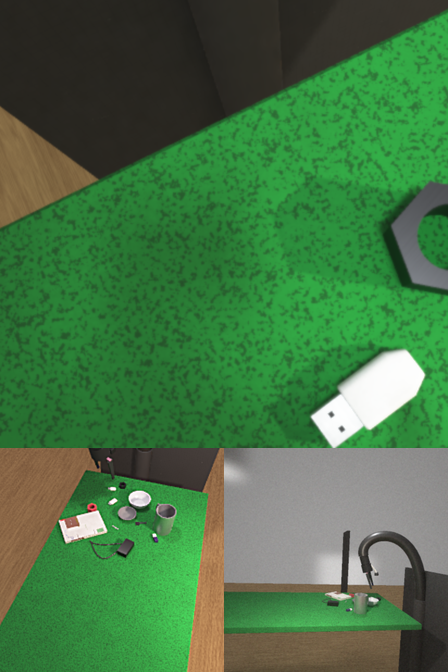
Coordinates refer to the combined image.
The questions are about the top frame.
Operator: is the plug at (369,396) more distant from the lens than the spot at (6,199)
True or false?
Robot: false
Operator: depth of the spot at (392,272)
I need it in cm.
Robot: 17.2 centimeters
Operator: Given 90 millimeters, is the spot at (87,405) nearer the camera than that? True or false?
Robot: false
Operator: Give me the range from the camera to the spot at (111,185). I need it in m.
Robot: 0.191 meters
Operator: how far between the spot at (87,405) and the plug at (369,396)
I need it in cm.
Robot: 9.2 centimeters
